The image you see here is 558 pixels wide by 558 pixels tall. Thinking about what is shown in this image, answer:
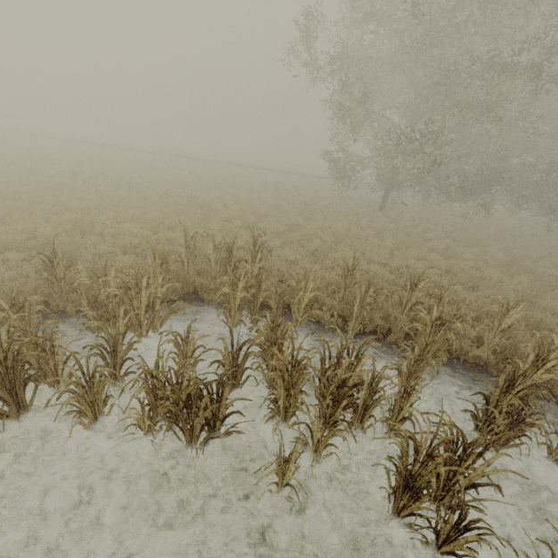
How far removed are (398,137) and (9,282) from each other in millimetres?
16227

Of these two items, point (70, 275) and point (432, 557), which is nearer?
point (432, 557)

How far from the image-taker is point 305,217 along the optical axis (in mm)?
16104

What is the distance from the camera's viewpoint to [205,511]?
3.77m

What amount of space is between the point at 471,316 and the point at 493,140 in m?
14.5

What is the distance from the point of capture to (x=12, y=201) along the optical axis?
11306mm

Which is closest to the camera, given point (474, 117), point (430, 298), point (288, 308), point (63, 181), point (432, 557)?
point (432, 557)

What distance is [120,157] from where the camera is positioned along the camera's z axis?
94.9 ft

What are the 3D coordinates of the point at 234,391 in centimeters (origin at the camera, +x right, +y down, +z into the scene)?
(-80, 202, 509)

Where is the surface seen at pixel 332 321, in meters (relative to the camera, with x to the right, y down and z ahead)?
(1.34, 1.05, 7.11)

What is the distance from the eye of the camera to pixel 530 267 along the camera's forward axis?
40.7 feet

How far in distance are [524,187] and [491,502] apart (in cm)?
2094

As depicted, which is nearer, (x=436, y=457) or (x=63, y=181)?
(x=436, y=457)

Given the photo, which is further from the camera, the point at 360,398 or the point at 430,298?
the point at 430,298

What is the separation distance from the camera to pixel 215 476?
4.14 meters

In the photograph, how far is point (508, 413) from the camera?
4307 millimetres

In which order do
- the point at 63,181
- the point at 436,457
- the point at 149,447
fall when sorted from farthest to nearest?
the point at 63,181 > the point at 149,447 > the point at 436,457

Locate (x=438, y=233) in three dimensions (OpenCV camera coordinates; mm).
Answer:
(9431, -2695, 16764)

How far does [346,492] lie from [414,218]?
18531mm

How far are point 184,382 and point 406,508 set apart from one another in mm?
3219

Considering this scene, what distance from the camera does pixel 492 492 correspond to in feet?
14.1

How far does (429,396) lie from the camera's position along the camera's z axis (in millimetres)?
5734
